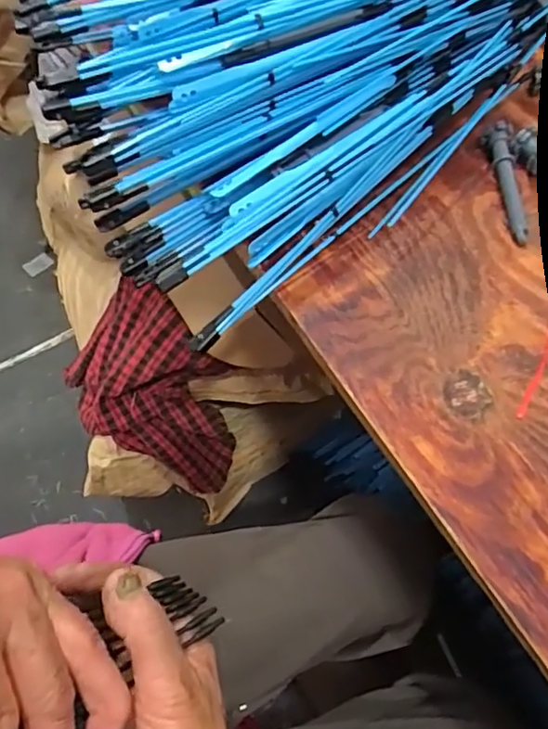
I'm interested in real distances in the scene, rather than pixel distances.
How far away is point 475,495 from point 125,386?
0.500 metres

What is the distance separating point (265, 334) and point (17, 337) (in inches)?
32.89

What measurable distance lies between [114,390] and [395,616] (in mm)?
414

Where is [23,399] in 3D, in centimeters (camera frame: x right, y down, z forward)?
(-50.9, 7.1, 118.3)

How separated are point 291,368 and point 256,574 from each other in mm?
339

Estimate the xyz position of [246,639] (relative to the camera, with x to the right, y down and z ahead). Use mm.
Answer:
(-22, 221, 467)

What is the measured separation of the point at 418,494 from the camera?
1.037 feet

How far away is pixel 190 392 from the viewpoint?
31.83 inches

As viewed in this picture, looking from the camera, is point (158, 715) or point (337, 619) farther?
point (337, 619)

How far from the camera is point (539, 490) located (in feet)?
1.033

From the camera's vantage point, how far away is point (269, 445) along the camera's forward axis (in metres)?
0.958

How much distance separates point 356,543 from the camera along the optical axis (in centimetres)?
51.1

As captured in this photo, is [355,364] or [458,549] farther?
[355,364]

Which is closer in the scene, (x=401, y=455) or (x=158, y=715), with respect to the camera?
(x=158, y=715)

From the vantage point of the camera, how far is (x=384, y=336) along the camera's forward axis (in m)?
0.359

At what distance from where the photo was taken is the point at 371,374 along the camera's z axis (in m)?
0.347

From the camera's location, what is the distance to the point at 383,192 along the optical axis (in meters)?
0.393

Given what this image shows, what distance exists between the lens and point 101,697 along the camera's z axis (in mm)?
259

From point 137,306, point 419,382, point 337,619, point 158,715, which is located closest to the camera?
point 158,715

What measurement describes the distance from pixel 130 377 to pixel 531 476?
1.655 feet

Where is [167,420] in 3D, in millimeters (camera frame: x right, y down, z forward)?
(-147, 78, 804)

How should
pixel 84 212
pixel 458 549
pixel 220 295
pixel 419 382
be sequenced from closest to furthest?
pixel 458 549 → pixel 419 382 → pixel 84 212 → pixel 220 295

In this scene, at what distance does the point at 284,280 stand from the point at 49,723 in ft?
0.865
